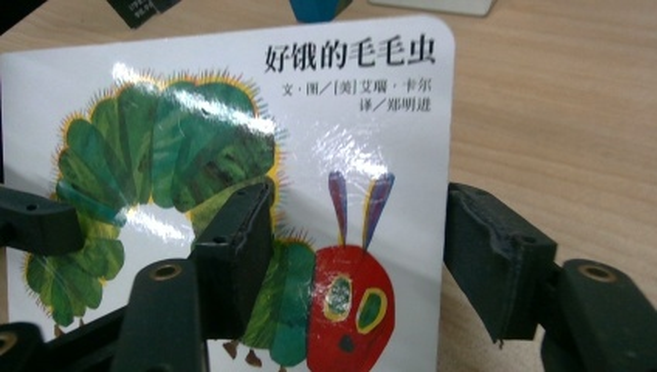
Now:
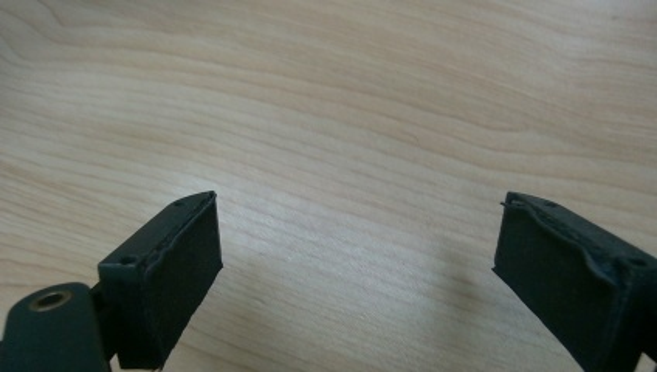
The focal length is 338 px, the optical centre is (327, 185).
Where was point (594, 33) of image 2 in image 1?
out of view
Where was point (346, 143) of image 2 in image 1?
[637, 243]
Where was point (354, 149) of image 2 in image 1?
[650, 252]
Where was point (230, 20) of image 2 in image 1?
[470, 98]
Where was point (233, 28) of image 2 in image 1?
[475, 106]
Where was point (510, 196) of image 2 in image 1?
on the gripper
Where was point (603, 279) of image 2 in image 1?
on the gripper
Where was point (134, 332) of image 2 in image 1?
on the gripper
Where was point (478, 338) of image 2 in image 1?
out of view
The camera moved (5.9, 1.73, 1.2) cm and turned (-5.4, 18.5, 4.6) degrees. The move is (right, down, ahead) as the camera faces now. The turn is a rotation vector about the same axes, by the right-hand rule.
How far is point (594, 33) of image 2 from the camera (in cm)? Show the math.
In image 1: out of view, so can't triangulate
Depth by eye ≈ 15.5 cm
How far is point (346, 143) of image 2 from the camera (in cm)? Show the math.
In image 1: (637, 243)
Lens distortion: small
Corrected for the turn = (637, 243) rotated by (5.4, -18.5, -4.6) degrees = (478, 186)
Shift in x = 478 - 346 = 132 px
Pixels from centre = 478 - 327 = 151 px
Depth = (focal length · move right - pixels from centre · move ahead) / shift = (338 · 5.9 - 151 · 1.2) / 132 = (1994.2 - 181.2) / 132 = 1813 / 132 = 13.7 cm
